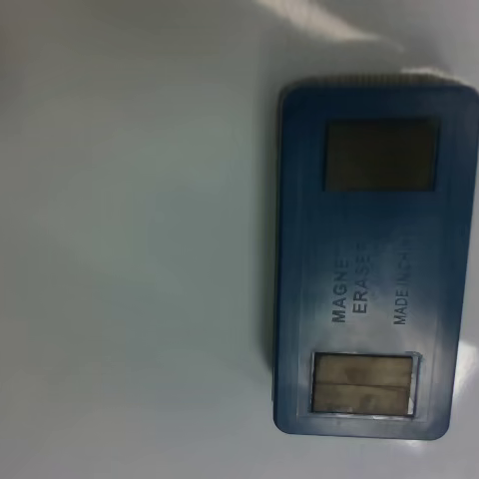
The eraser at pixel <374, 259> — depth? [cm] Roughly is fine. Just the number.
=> 18
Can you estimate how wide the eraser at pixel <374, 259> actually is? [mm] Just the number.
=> 54
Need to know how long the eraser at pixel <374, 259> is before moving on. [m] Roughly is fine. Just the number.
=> 0.11
